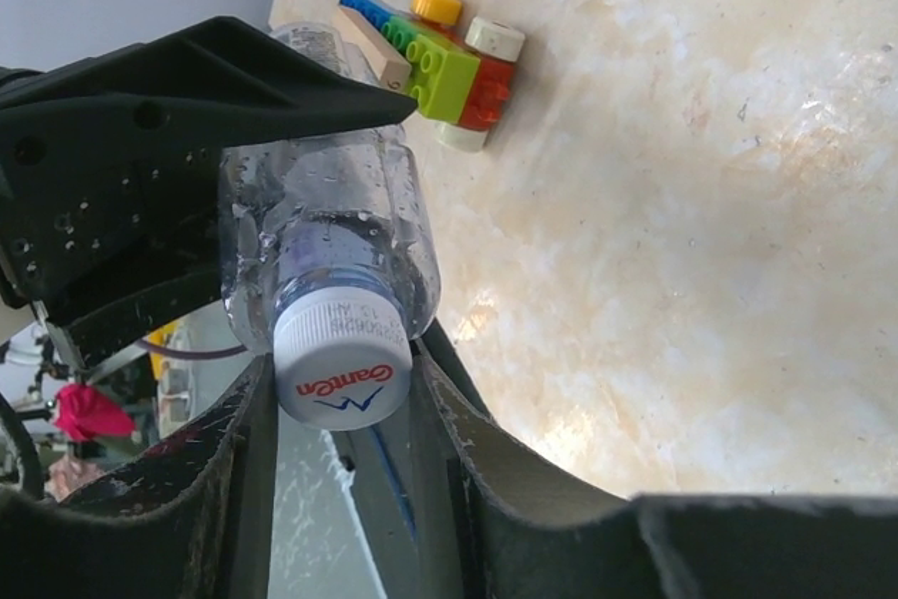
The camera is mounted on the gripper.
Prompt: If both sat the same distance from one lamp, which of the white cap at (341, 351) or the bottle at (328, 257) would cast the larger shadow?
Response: the bottle

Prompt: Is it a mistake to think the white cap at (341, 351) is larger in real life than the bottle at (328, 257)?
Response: yes

